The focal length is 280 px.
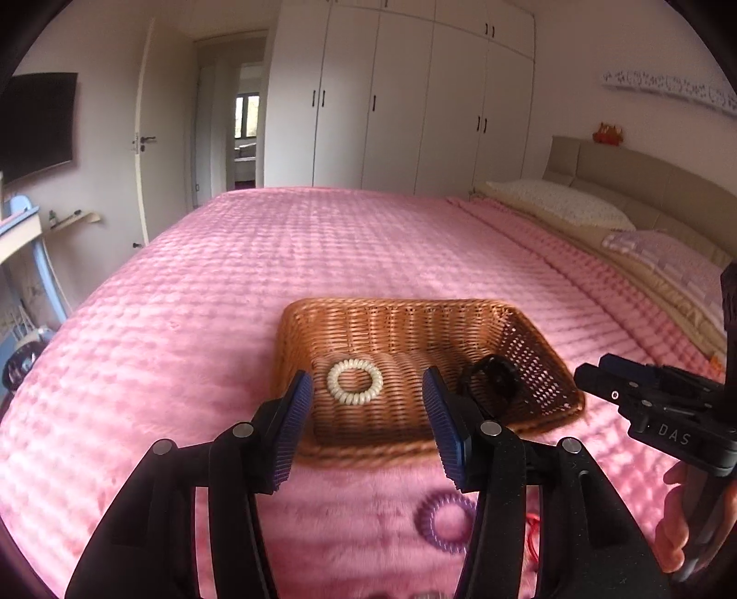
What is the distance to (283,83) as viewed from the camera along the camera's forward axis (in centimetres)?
141.5

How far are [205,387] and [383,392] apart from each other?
182 millimetres

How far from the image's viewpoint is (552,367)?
255 mm

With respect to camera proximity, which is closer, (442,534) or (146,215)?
(442,534)

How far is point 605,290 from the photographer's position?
573 millimetres

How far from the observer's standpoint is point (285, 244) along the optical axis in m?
0.585

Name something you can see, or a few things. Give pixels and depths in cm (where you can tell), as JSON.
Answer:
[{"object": "cream coil ring", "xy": [355, 381]}, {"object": "basket", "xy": [544, 364], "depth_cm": 26.7}]

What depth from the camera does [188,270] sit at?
45.4cm

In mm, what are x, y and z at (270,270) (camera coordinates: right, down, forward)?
(-173, -62, 477)

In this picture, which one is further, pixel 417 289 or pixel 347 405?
pixel 417 289

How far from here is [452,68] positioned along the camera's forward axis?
58.88 inches

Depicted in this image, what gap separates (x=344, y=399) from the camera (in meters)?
0.245

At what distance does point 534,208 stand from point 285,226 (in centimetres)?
101.3

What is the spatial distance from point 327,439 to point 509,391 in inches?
7.13

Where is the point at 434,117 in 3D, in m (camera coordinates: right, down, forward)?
(0.487, -1.378, 1.716)

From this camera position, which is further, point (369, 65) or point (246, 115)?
point (246, 115)

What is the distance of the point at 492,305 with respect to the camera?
1.115 ft

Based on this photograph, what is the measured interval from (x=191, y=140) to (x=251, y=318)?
3566mm
